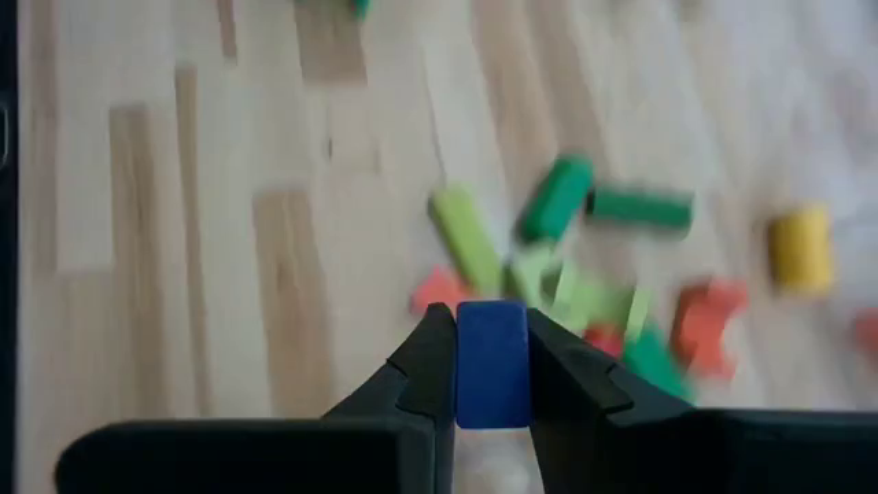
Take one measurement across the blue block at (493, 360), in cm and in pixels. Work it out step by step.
Actual size ≈ 2.4 cm
Opposite edges: (493, 302), (493, 427)
Size in pixels = 427 - 302 = 125 px
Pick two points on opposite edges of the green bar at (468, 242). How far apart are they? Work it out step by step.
Actual size ≈ 2.7 cm
Opposite edges: (450, 251), (487, 234)
Size in pixels = sqrt((487 - 450)^2 + (251 - 234)^2) = 41 px
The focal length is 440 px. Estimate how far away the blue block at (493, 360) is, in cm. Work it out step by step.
Distance = focal length * actual size / size in pixels = 440 * 2.4 / 125 = 8.4 cm
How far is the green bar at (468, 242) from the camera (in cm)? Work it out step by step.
Distance = focal length * actual size / size in pixels = 440 * 2.7 / 41 = 29.0 cm
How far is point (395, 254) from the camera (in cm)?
30.1
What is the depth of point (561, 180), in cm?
29.8
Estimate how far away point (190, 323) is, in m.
0.28
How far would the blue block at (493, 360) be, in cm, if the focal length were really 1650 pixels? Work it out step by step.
Distance = focal length * actual size / size in pixels = 1650 * 2.4 / 125 = 31.7 cm
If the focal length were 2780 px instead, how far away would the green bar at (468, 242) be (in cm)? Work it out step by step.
Distance = focal length * actual size / size in pixels = 2780 * 2.7 / 41 = 183.1 cm
